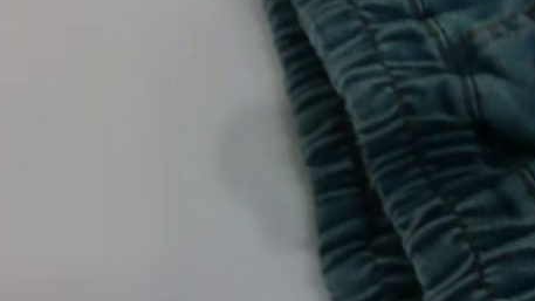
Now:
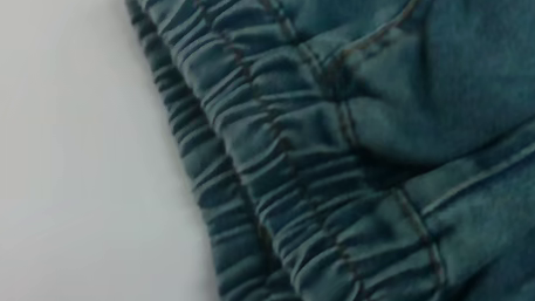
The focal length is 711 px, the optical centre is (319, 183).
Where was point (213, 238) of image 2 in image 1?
[318, 197]
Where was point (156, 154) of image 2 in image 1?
[268, 113]
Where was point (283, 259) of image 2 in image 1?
[395, 220]
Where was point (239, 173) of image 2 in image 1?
[356, 132]
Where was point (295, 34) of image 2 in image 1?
[423, 9]
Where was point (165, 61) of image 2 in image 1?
[289, 23]
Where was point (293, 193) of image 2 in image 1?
[407, 159]
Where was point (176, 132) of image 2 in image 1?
[292, 91]
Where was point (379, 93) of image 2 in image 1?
[505, 72]
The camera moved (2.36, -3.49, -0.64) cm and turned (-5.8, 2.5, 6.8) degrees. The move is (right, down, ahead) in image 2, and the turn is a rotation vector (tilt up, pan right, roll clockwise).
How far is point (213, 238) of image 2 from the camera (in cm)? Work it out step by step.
Same point in image 1: (318, 197)
Lens distortion: small
Corrected for the turn = (318, 197) rotated by (5.8, -2.5, -6.8) degrees = (284, 127)
Disparity in y = 127 − 238 = -111 px
Pixels from centre = 127 − 183 = -56 px
Depth = (focal length × move down − pixels from centre × move ahead) ÷ disparity = (711 × (-3.49) − (-56) × (-0.64)) ÷ (-111) = (-2481.39 − 35.84) ÷ (-111) = -2517.23 ÷ (-111) = 22.7 cm
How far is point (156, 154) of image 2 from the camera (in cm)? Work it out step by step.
Same point in image 1: (268, 113)
Lens distortion: small
Corrected for the turn = (268, 113) rotated by (5.8, -2.5, -6.8) degrees = (223, 48)
Disparity in y = 48 − 154 = -106 px
Pixels from centre = 48 − 183 = -135 px
Depth = (focal length × move down − pixels from centre × move ahead) ÷ disparity = (711 × (-3.49) − (-135) × (-0.64)) ÷ (-106) = (-2481.39 − 86.4) ÷ (-106) = -2567.79 ÷ (-106) = 24.2 cm
